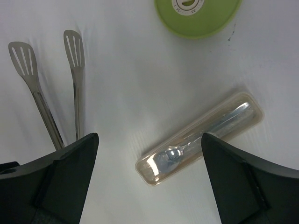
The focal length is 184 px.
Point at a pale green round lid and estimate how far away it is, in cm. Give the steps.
Location: (198, 11)
Edge pixels: (161, 19), (231, 19)
Size in pixels = 231 - 161 = 70 px
Physical size ≈ 9.3 cm
Distance = focal length · physical size / size in pixels = 184 · 9.3 / 70 = 24.4 cm
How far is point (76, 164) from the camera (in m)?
0.108
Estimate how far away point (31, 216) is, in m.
0.070
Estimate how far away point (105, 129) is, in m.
0.319
